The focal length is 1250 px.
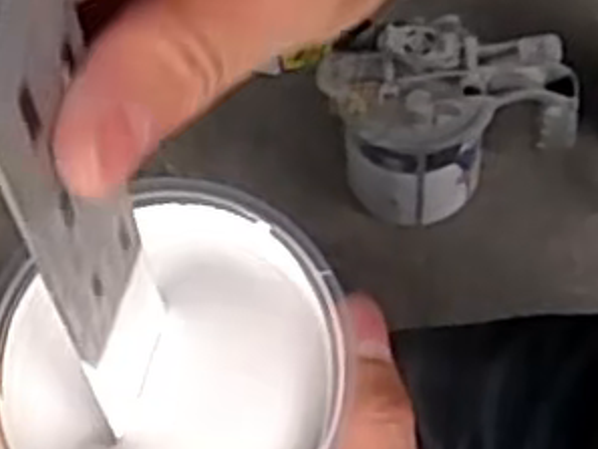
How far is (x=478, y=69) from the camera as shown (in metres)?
0.88

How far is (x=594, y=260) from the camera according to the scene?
38.81 inches

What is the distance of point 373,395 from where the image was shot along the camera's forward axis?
0.892ft

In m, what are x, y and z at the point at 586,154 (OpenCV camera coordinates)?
(0.235, -0.057, 1.025)

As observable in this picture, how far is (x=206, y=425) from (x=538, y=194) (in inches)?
30.10

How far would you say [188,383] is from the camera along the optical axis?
0.29 metres

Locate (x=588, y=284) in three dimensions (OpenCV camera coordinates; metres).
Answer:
(0.226, 0.047, 0.977)

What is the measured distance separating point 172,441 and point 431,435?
408 mm

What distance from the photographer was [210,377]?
0.29m

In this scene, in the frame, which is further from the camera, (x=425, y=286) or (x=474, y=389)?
(x=425, y=286)

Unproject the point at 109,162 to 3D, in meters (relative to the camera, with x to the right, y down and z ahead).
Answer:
(-0.030, -0.010, 0.197)

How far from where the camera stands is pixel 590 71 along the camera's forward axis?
43.02 inches

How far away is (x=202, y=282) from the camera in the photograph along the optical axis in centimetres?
29.9

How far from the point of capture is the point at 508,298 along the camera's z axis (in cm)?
96.9

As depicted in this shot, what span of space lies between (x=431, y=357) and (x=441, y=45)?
263mm

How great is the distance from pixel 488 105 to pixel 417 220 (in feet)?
0.45

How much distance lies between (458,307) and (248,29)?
76.4 cm

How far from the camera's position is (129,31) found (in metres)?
0.20

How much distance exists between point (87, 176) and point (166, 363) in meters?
0.10
